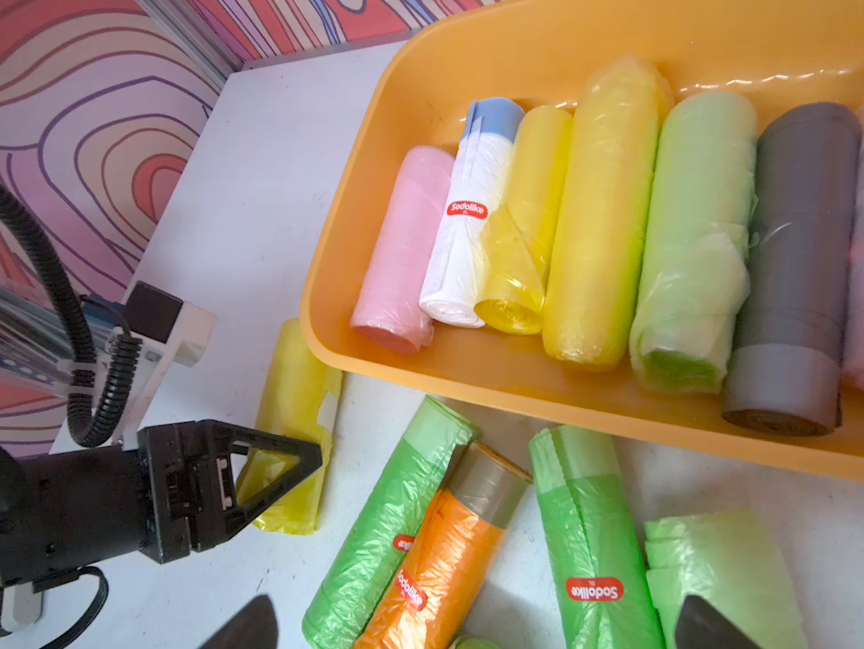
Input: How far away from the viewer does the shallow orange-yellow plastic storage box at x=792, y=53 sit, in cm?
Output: around 24.7cm
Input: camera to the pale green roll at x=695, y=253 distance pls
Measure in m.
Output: around 0.200m
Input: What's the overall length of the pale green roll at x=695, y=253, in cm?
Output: around 15.3cm
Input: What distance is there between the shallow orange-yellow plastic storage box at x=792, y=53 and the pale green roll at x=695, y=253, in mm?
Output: around 154mm
